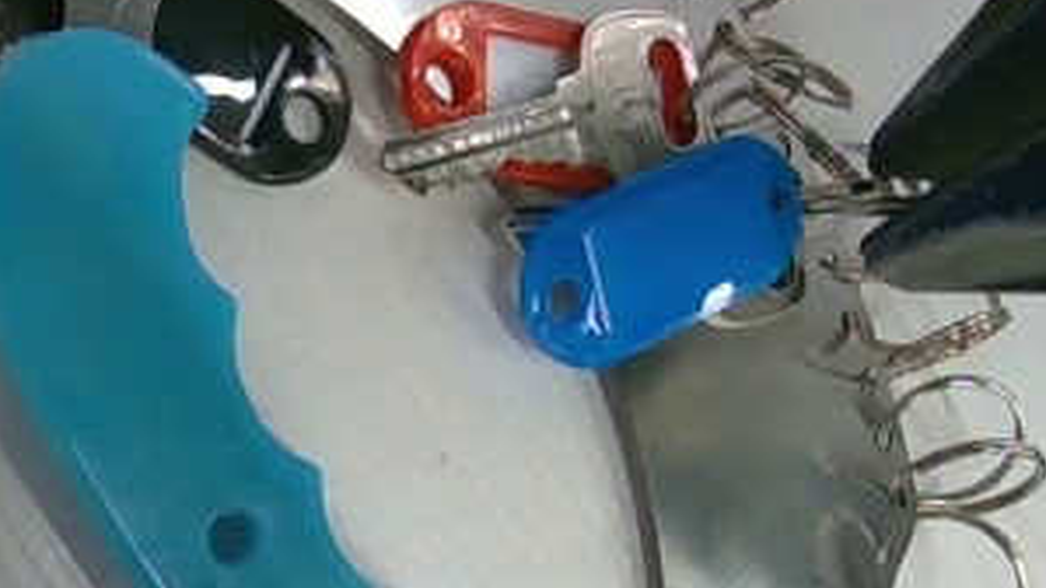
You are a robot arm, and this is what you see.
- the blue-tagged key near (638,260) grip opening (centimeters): 2.1
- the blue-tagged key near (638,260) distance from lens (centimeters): 18.1
